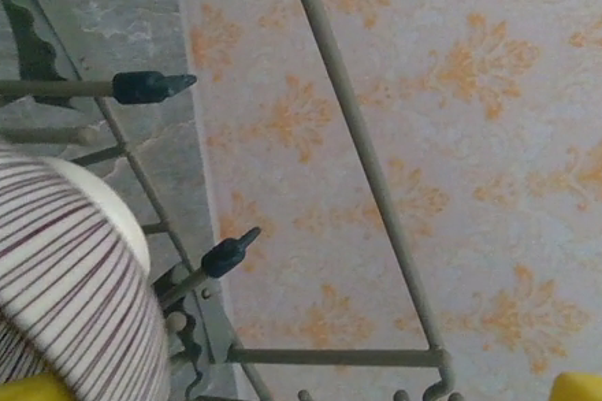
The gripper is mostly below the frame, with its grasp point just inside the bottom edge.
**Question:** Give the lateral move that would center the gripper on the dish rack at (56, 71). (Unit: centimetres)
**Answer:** 7.5 cm left.

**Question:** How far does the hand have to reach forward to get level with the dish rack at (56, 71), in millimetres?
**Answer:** 86 mm.

